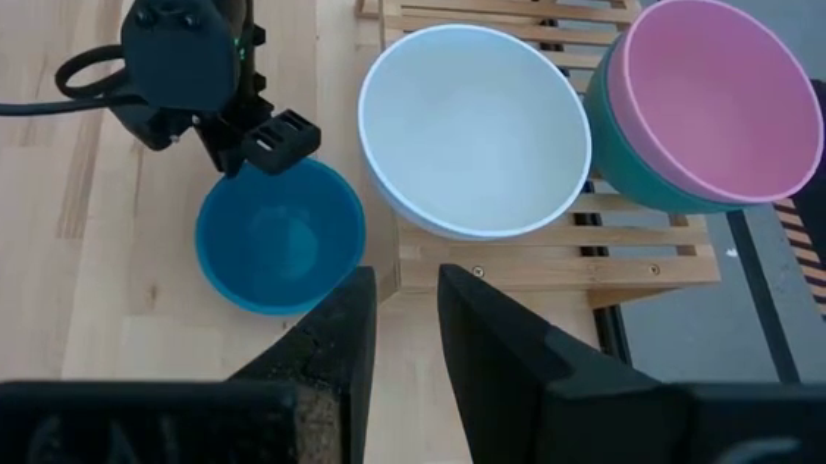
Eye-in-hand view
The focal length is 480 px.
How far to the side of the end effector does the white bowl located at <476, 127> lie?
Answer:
Should be 2.8 in to the right.
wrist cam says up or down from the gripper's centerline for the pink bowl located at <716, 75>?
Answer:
In the picture, up.
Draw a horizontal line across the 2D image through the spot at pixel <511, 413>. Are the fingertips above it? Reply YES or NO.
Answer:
YES.
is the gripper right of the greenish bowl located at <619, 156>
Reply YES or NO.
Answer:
NO
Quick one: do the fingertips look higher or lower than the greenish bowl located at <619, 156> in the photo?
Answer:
The fingertips are lower in the photo.
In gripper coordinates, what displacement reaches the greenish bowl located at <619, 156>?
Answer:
It's 6.3 in to the right, 1.0 in down and 8.2 in forward in the gripper's frame.
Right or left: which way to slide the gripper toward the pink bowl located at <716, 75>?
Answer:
My answer: right.
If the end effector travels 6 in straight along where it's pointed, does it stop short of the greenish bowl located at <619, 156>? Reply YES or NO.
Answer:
YES
